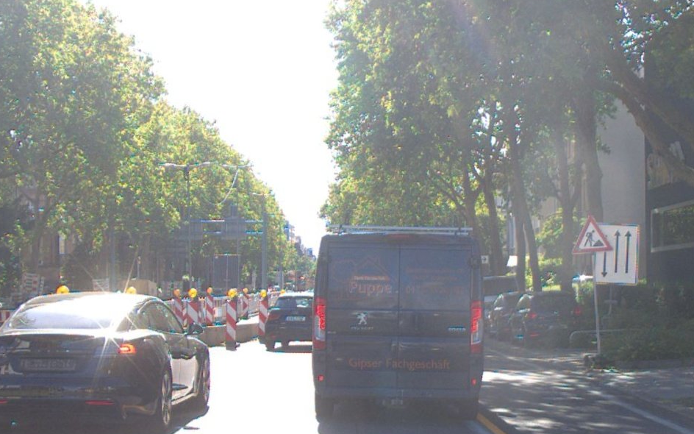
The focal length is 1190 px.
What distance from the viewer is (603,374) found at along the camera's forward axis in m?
21.8

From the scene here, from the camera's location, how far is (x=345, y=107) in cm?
6638

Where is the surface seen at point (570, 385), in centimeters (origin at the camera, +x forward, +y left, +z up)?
(1975, -377, -270)

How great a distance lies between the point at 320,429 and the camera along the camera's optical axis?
520 inches

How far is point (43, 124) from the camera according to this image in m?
58.3

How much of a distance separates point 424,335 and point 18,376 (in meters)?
4.54

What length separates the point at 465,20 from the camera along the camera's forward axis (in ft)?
71.2

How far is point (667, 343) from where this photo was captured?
22994mm

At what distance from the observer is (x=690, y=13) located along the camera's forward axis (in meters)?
20.2

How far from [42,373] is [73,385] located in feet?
1.04

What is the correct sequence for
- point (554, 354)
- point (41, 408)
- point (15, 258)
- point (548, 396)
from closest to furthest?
point (41, 408), point (548, 396), point (554, 354), point (15, 258)

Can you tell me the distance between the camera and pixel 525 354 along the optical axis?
2867 cm

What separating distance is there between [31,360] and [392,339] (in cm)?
407

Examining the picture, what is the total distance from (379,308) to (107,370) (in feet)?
10.9

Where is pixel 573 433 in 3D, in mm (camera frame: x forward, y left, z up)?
(13127, -2530, -2307)

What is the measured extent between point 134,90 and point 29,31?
19.2m

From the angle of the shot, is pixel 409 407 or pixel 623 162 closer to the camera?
pixel 409 407

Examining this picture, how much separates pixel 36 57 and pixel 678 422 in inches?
1463

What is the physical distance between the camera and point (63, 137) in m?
61.1

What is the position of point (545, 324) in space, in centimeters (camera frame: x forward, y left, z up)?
(3148, -532, -271)

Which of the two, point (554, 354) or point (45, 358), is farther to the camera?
point (554, 354)

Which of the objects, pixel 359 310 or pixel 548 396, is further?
pixel 548 396

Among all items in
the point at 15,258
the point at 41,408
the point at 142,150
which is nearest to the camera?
the point at 41,408
